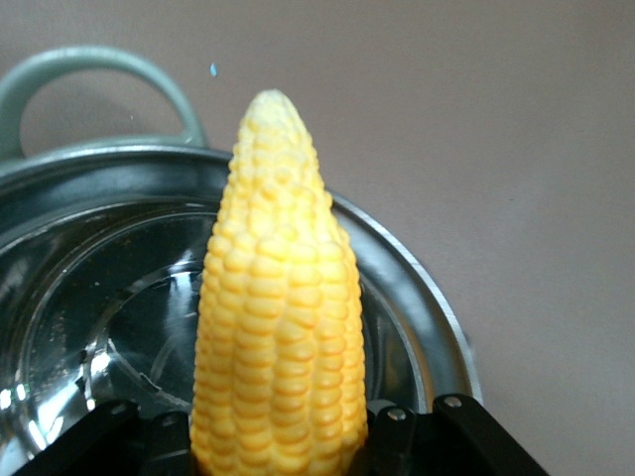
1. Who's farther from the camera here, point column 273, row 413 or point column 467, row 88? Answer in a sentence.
Between point column 273, row 413 and point column 467, row 88, the greater distance from the camera belongs to point column 467, row 88.
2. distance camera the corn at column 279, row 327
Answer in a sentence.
The camera depth at the corn at column 279, row 327 is 3.6 inches.
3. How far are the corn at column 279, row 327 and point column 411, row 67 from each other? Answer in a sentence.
Going straight from the corn at column 279, row 327 to point column 411, row 67 covers 9.6 inches.
